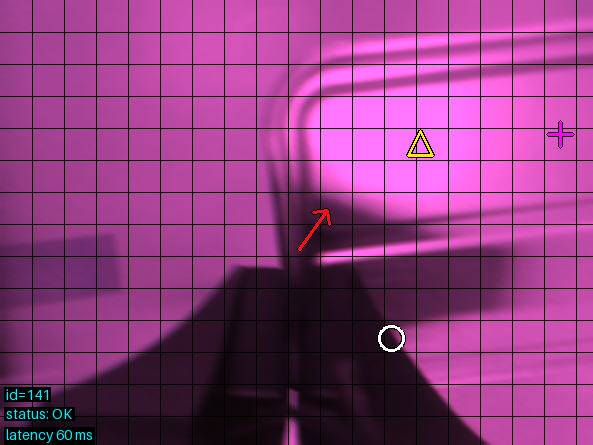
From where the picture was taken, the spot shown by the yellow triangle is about 4.6 inches away.
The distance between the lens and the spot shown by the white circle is 3.4 inches.
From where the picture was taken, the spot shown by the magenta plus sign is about 4.7 inches away.
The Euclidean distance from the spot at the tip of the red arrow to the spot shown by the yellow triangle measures 1.2 inches.
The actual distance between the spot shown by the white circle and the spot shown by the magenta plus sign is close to 3.0 inches.
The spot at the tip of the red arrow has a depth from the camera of 4.7 inches.
